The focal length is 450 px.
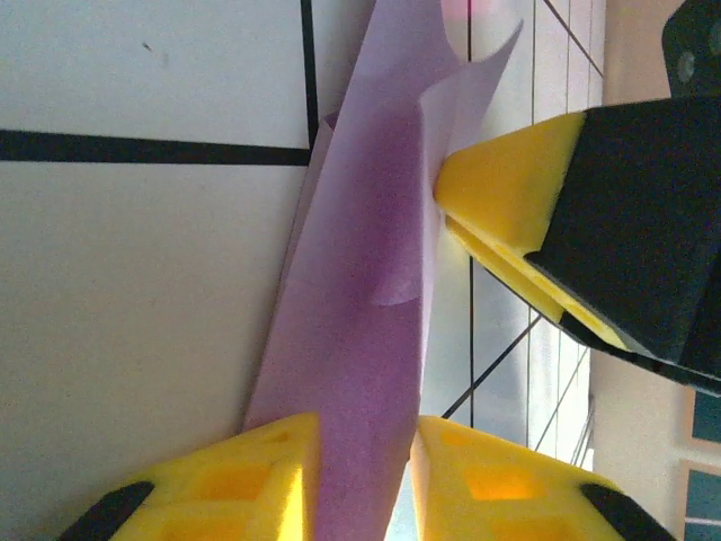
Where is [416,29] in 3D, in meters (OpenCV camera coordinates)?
(0.018, -0.076, 0.139)

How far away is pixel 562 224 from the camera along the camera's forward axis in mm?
99

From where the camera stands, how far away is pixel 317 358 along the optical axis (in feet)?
0.343

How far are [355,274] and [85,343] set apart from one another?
2.46 inches

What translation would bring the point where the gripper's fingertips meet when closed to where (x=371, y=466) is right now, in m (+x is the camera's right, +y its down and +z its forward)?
(0.002, 0.011, 0.011)

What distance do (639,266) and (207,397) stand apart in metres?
0.091

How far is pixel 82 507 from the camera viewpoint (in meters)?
0.068

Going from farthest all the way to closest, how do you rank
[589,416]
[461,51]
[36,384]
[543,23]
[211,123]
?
[589,416], [543,23], [461,51], [211,123], [36,384]

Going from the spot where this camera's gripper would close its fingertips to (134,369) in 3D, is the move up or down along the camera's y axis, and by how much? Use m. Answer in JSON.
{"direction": "up", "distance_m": 0.018}

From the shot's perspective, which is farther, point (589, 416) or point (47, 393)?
point (589, 416)

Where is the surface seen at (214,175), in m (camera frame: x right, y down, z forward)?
(-0.027, -0.018, 0.083)

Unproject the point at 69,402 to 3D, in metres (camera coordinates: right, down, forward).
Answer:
(-0.043, 0.019, 0.065)

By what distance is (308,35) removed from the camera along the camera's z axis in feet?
0.333

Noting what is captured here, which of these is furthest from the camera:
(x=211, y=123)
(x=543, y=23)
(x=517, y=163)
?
(x=543, y=23)

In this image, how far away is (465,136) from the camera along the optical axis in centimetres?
16.3

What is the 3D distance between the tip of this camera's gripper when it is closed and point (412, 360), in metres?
0.025

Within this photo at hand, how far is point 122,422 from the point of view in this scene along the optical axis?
0.236ft

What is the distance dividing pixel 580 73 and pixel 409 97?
32.5 cm

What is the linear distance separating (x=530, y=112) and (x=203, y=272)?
0.235 metres

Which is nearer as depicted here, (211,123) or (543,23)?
(211,123)

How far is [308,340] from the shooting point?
10.4cm

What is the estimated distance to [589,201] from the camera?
96 millimetres

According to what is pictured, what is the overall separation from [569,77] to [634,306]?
0.311m

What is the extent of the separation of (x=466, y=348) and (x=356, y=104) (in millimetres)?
122

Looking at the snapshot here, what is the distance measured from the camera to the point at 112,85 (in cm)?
6.7

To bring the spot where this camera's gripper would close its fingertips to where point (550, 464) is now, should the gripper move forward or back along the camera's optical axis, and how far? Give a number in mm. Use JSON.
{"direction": "back", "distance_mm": 24}

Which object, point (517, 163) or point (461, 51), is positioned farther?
point (461, 51)
